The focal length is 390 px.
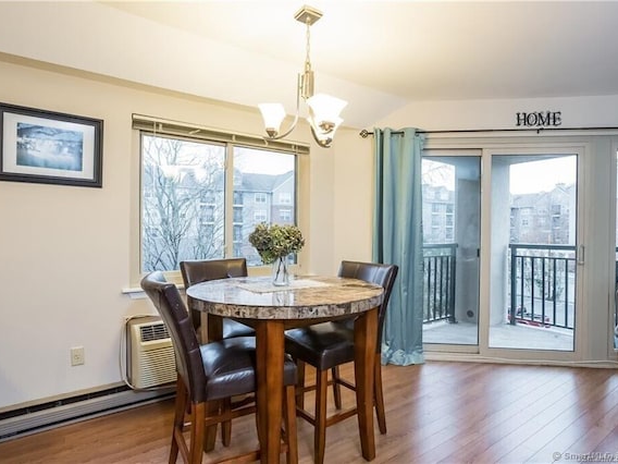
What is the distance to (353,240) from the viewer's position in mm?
3735

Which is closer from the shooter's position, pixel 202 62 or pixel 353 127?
pixel 202 62

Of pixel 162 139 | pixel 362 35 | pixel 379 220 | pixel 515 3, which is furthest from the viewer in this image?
pixel 379 220

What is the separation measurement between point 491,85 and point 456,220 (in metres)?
1.21

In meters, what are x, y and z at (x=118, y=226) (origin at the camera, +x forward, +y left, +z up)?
(2.60, 1.25, 0.04)

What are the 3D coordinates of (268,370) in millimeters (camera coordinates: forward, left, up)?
(1664, 172, -588)

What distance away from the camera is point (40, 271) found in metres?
2.33

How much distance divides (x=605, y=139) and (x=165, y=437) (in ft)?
13.3

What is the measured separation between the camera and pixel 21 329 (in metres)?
2.29

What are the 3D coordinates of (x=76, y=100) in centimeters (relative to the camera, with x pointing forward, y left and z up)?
(244, 142, 80)

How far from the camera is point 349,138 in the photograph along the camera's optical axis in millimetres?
3724

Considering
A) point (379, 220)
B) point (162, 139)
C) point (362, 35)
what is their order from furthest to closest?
point (379, 220)
point (162, 139)
point (362, 35)

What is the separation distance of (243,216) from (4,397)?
1.88m

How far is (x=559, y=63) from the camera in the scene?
2.74 m

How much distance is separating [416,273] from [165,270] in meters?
2.08

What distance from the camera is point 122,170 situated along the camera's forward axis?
2.61 metres

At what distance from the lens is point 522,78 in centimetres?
302

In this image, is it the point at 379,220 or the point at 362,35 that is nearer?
the point at 362,35

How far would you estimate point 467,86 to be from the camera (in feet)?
10.5

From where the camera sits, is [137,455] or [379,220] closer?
[137,455]

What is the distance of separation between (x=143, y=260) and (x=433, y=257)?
101 inches

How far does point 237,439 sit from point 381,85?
2769mm

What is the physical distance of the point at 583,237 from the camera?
339 cm
